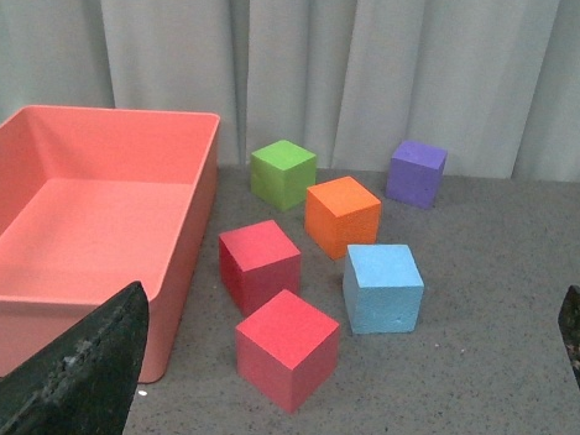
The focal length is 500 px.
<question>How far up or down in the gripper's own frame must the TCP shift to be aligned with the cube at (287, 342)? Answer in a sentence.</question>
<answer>In the gripper frame, the vertical correction needed to align with the cube at (287, 342) is 20.7 centimetres down.</answer>
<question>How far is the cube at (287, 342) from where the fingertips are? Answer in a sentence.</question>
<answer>The fingertips are 28.6 centimetres from the cube at (287, 342).</answer>
